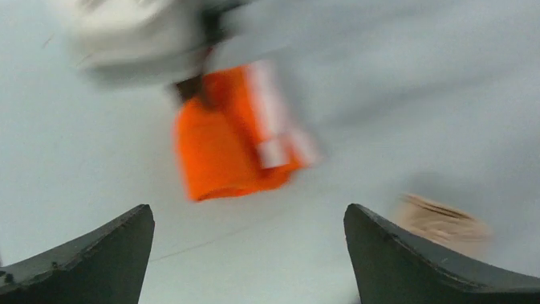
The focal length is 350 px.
**how much distance between gripper fingers and the underwear at <245, 146>
Tell me briefly.**
Estimated at 15.5 centimetres.

